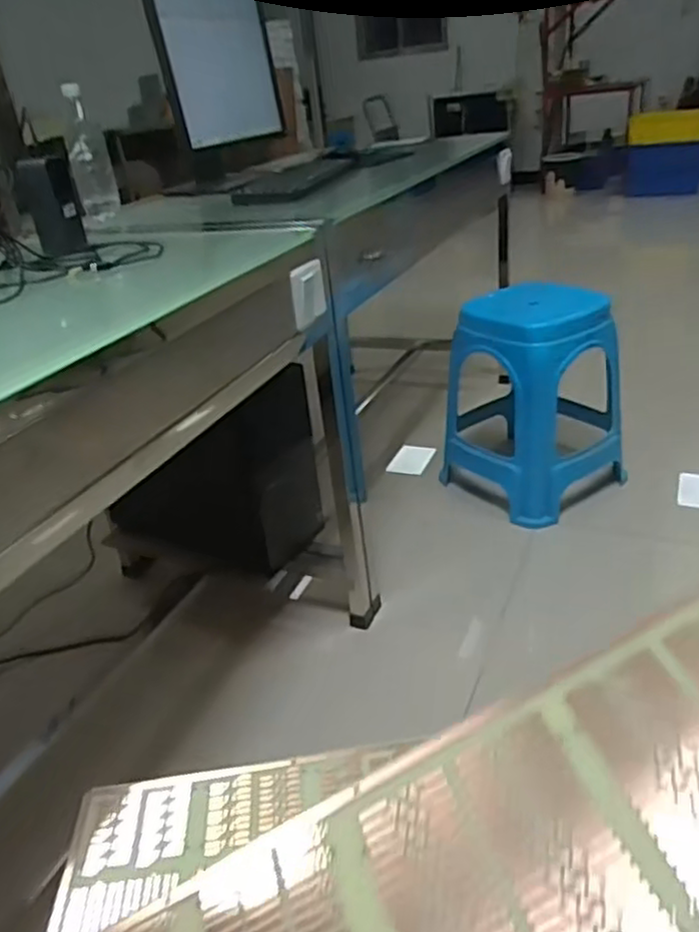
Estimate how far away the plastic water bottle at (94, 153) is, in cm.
134.1
